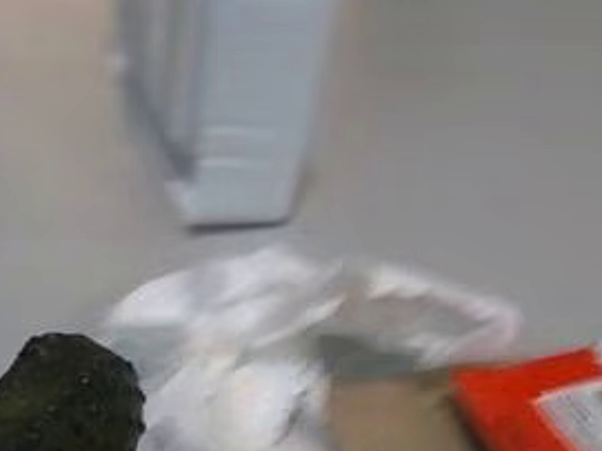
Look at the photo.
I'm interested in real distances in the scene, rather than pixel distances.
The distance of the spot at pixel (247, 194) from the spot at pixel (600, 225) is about 0.117 meters.
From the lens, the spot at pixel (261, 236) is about 0.266 meters away.
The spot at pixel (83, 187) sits 0.285 meters from the camera.
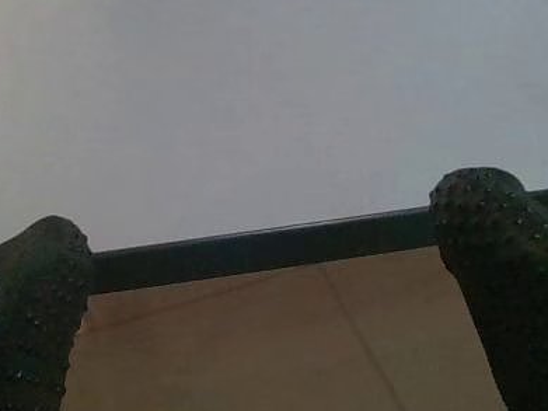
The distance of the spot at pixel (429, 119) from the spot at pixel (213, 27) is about 0.083 meters.
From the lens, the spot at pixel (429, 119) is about 0.164 meters away.
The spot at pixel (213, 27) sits 0.198 meters from the camera.
